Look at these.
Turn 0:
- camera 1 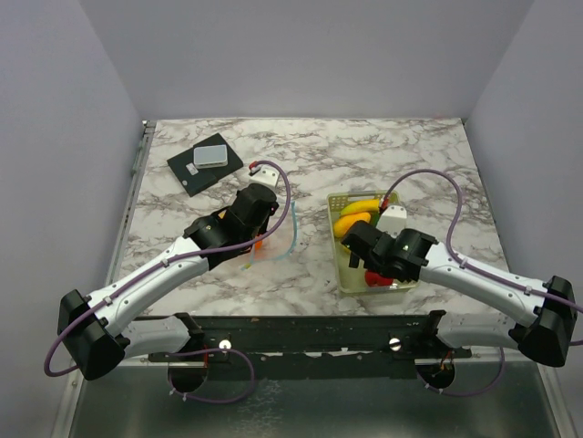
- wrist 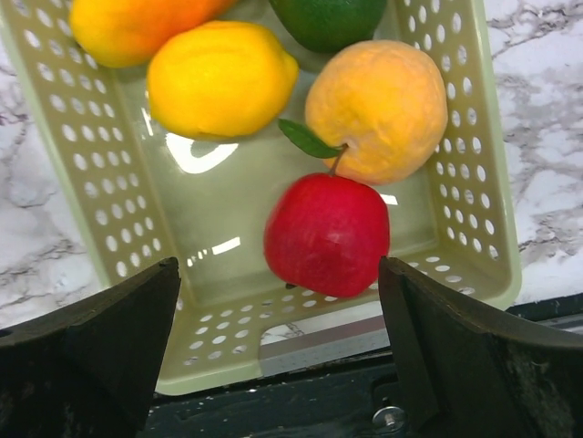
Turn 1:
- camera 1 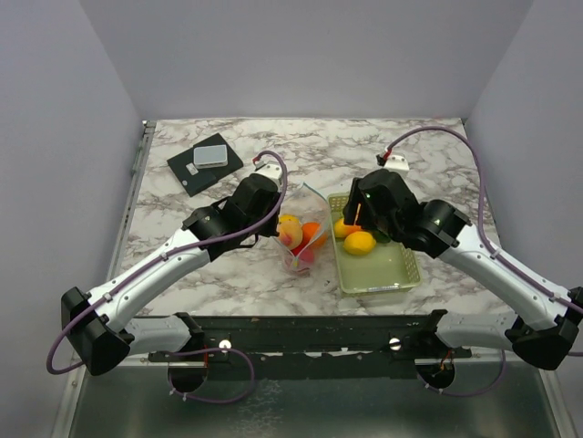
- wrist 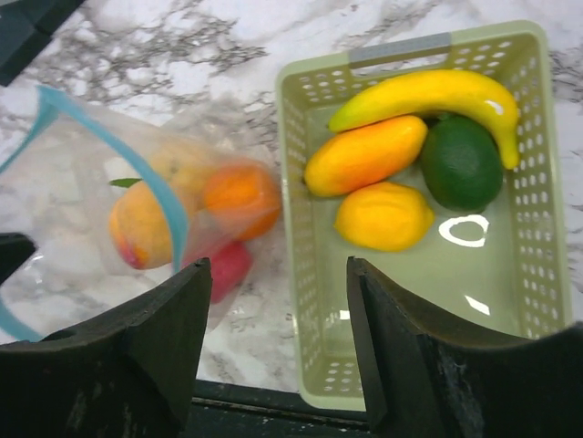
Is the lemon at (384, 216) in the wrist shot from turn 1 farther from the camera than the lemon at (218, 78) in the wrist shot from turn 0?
Yes

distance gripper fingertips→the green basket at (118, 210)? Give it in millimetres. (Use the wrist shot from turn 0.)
112 mm

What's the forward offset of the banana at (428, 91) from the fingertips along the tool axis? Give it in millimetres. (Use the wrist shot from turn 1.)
187 mm

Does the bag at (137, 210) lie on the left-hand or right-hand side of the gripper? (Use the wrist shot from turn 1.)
Left

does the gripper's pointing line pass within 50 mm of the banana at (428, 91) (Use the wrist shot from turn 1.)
No

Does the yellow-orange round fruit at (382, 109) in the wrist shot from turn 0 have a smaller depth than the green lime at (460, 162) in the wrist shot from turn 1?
Yes

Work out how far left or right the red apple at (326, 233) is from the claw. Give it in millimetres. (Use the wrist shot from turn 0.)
23 mm right

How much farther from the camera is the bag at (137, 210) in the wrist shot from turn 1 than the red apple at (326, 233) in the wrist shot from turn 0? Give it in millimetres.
111 mm

